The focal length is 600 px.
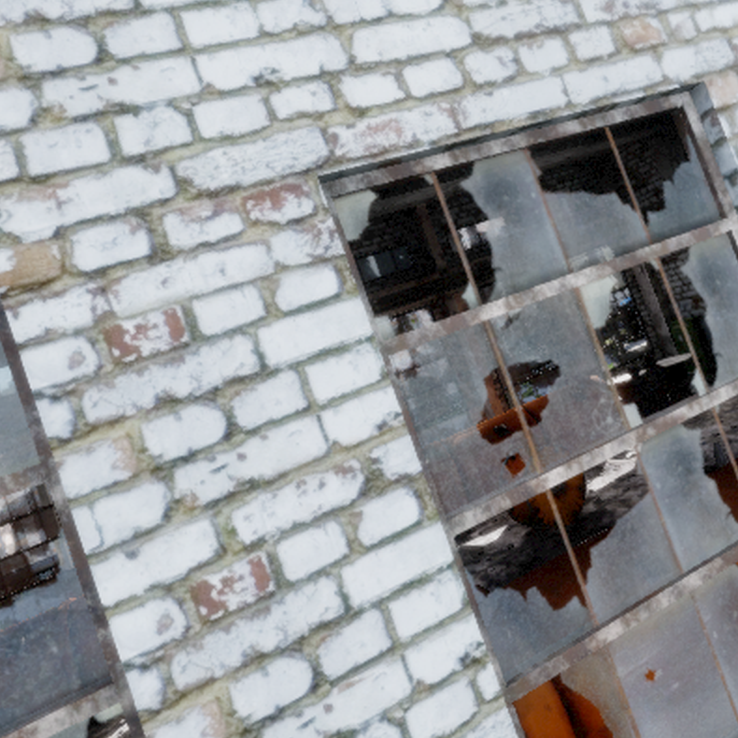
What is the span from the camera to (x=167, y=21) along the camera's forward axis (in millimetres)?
3081

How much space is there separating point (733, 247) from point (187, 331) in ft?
12.3

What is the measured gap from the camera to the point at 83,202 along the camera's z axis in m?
2.95

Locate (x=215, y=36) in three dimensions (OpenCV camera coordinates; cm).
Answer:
(-82, -181, 313)

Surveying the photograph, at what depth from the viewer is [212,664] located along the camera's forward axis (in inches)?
118

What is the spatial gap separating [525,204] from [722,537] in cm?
1838

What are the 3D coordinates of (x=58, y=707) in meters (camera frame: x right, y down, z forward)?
(-1.39, 1.51, 3.01)

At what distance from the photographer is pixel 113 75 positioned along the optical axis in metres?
3.01

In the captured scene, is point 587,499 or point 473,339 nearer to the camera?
point 587,499

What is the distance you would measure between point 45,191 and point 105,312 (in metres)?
0.65

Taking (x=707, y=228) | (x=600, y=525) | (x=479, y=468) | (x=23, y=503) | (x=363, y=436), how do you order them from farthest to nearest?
(x=23, y=503) → (x=479, y=468) → (x=600, y=525) → (x=707, y=228) → (x=363, y=436)

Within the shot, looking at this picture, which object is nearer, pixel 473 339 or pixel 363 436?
pixel 363 436

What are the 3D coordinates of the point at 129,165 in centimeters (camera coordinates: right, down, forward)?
(-119, -103, 301)

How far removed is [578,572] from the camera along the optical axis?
24.2 feet

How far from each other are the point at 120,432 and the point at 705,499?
7.65 m

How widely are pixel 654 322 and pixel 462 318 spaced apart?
24.4 metres

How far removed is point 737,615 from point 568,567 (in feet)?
6.38

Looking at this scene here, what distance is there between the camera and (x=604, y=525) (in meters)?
13.6

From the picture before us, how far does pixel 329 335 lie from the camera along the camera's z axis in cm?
319

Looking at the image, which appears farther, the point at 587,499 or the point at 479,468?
the point at 479,468

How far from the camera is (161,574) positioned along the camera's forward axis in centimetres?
296

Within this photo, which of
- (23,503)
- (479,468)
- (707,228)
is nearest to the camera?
(707,228)

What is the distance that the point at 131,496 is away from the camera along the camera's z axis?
9.66 feet
